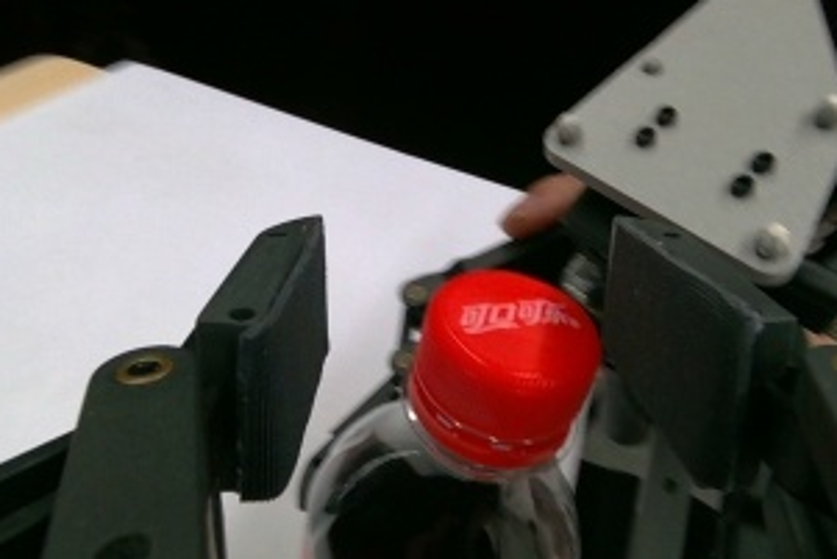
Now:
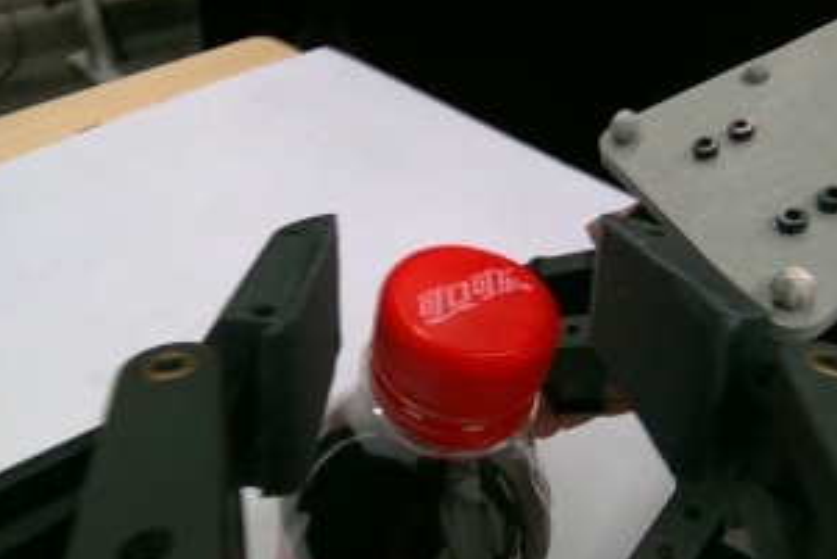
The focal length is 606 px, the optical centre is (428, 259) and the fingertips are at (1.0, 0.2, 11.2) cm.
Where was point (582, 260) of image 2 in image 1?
[503, 254]
